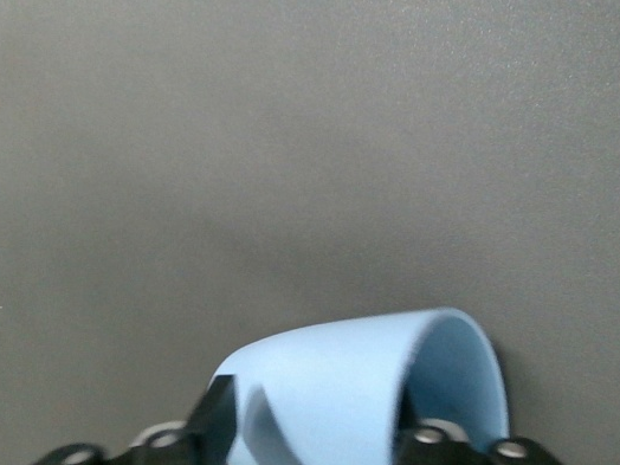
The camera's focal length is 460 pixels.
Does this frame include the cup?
yes
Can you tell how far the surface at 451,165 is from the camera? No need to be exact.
0.19 metres
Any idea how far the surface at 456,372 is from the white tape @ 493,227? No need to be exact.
The camera can't see the white tape from here.
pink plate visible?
no
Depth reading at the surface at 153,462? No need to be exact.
0.11 metres
